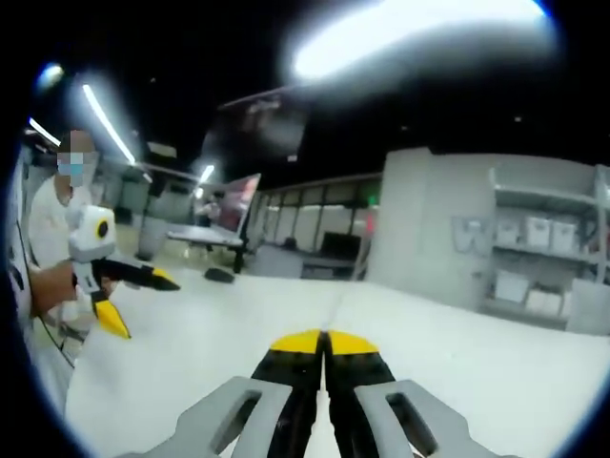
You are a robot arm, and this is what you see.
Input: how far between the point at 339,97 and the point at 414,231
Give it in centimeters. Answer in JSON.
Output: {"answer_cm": 217.5}
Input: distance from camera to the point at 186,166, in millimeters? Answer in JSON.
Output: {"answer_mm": 3815}
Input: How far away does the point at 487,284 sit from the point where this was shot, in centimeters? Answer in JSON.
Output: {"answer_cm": 186.4}
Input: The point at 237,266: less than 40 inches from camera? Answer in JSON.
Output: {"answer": true}
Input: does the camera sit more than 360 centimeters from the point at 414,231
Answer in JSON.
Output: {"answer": false}
